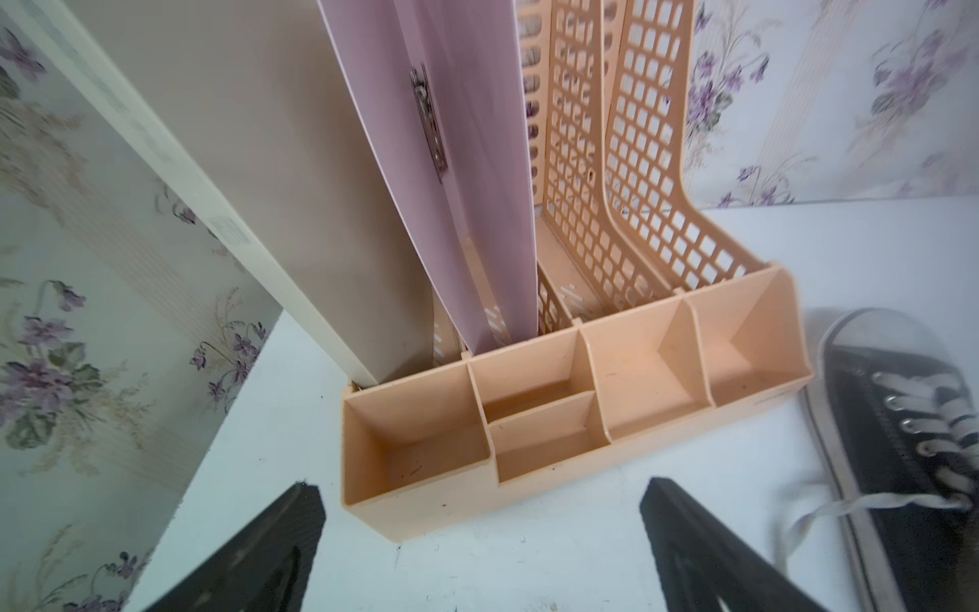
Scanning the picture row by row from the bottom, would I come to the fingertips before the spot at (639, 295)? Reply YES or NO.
YES.
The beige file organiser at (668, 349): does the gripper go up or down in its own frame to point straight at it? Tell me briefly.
Go down.
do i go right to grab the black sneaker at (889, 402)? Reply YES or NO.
YES
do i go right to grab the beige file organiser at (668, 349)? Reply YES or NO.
YES
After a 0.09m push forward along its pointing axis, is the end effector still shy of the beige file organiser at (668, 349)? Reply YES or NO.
YES
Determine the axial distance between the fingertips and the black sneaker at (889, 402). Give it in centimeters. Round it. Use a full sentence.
The approach-axis offset between the TCP and the black sneaker at (889, 402) is 13cm.
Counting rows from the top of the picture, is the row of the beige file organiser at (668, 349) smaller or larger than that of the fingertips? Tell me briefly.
The row number is smaller for the beige file organiser at (668, 349).
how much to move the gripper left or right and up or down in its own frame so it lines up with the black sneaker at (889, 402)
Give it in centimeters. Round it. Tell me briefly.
You'd move 29cm right and 8cm down.
